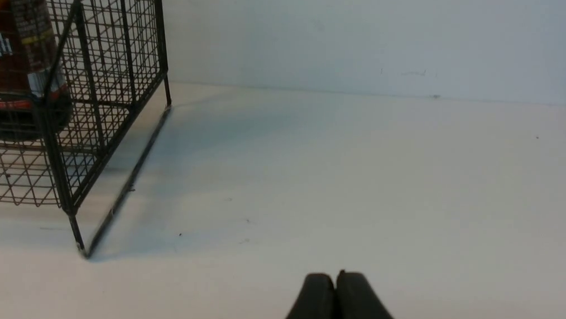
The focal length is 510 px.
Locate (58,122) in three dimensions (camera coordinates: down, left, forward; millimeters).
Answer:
(-28, 172, 406)

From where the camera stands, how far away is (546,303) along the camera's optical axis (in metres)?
0.332

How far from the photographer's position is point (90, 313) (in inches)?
12.87

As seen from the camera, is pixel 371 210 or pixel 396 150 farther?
pixel 396 150

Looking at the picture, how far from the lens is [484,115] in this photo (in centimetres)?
56.5

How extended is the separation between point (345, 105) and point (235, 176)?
186 millimetres

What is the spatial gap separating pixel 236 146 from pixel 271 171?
0.056 m

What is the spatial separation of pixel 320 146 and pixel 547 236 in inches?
8.68

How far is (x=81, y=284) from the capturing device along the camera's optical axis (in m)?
0.348

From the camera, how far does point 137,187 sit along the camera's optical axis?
1.454 ft

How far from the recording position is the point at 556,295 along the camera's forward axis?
337 mm

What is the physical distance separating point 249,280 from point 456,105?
359 millimetres

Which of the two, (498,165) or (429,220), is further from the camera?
(498,165)

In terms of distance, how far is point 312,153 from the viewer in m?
0.495

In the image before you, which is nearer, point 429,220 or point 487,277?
point 487,277

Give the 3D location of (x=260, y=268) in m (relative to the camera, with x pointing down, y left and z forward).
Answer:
(0.078, 0.016, 0.361)

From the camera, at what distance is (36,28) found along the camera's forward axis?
0.371 meters
